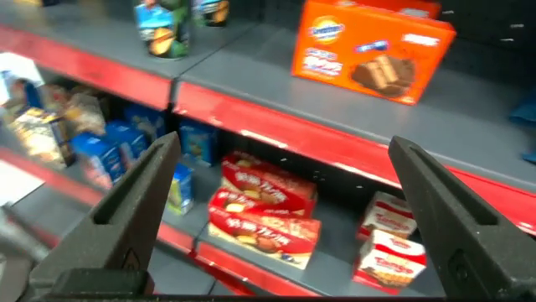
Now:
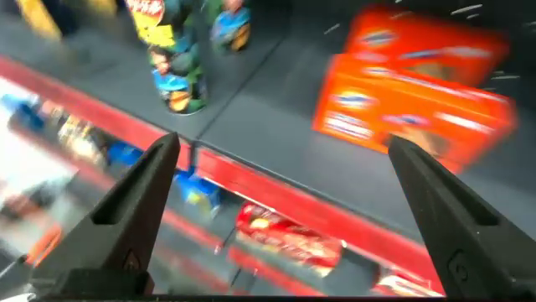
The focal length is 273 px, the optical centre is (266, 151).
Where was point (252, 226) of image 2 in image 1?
[227, 210]
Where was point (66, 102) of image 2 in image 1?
[38, 53]
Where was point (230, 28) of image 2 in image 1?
[213, 0]
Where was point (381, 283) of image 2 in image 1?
[362, 265]
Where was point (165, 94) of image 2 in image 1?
[148, 33]
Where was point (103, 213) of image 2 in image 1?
on the gripper
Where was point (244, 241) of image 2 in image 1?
[216, 234]
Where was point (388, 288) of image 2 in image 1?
[369, 271]
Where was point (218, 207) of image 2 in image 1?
[189, 202]
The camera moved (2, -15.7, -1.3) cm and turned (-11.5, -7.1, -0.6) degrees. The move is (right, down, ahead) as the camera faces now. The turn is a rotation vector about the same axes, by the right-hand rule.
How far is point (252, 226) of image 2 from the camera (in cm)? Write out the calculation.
In image 1: (227, 210)
Lens distortion: small
With the camera's turn undone = (227, 210) rotated by (11.5, 7.1, 0.6) degrees = (261, 154)
Disparity in y = 154 - 226 = -72 px
Pixels from centre = 154 - 151 = 3 px
Depth = (focal length * move down - pixels from centre * move ahead) / disparity = (273 * (-15.7) - 3 * (-1.3)) / (-72) = (-4286.1 - (-3.9)) / (-72) = -4282.2 / (-72) = 59.5 cm
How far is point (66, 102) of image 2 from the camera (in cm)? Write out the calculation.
In image 1: (38, 53)
Lens distortion: small
With the camera's turn undone = (38, 53) rotated by (11.5, 7.1, 0.6) degrees = (74, -4)
Disparity in y = -4 - 102 = -106 px
Pixels from centre = -4 - 151 = -155 px
Depth = (focal length * move down - pixels from centre * move ahead) / disparity = (273 * (-15.7) - (-155) * (-1.3)) / (-106) = (-4286.1 - 201.5) / (-106) = -4487.6 / (-106) = 42.3 cm
